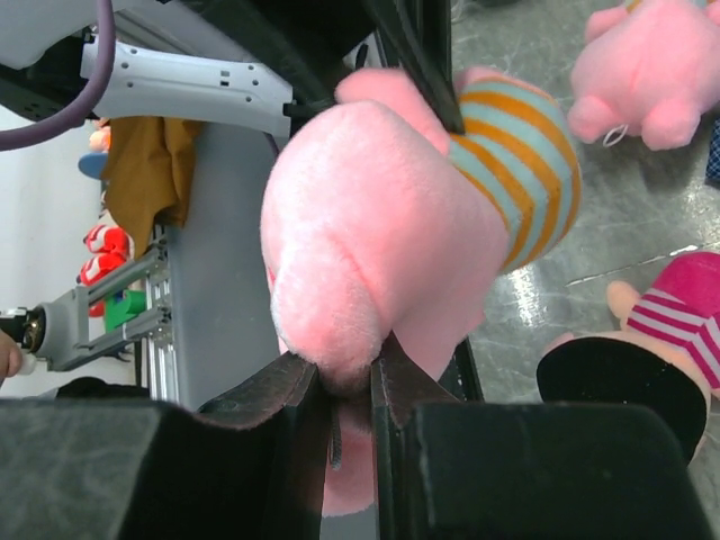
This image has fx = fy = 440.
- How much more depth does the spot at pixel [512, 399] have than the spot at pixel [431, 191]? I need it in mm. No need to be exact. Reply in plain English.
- The spot at pixel [512, 399] is farther by 304 millimeters.
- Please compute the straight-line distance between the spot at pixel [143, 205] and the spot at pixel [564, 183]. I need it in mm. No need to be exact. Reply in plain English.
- About 749 millimeters, straight-line.
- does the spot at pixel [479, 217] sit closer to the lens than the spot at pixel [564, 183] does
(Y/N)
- Y
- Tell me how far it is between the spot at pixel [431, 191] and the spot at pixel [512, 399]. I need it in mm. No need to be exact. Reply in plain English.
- Just about 361 millimeters.
